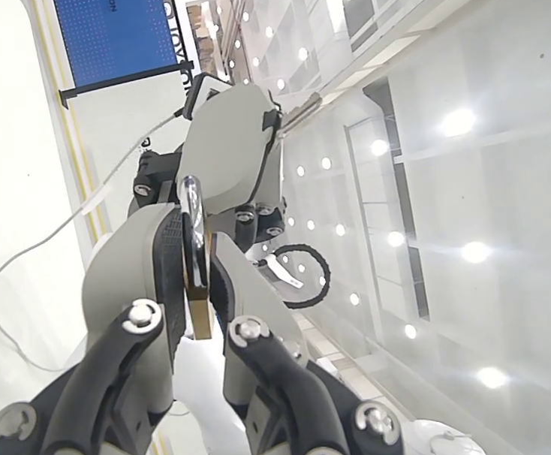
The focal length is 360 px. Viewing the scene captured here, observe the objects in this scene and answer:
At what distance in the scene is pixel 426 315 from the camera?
14.938ft

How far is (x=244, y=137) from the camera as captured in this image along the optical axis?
149 millimetres

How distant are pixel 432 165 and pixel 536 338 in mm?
1878

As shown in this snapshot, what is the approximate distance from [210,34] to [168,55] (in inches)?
139.54

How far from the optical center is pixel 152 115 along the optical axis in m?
2.957

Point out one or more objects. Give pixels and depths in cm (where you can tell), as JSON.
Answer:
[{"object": "key", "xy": [299, 109]}, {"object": "brass lock", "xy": [200, 303], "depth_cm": 11.4}]

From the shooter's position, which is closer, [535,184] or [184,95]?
[184,95]

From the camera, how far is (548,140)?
3166 mm

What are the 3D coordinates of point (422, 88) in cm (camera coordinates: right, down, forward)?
(149.8, -143.7, 405.9)

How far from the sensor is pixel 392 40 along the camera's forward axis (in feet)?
12.781

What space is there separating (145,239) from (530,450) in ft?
15.680

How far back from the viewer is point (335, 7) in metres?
4.563

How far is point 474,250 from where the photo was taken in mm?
3876

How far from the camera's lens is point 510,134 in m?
3.415

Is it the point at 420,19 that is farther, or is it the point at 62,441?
the point at 420,19

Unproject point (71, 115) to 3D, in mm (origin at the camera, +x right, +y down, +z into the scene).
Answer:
(-1739, -981, 2852)

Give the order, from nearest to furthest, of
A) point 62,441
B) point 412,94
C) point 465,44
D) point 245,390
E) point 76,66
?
point 62,441
point 245,390
point 76,66
point 465,44
point 412,94

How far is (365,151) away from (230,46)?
10.325 feet
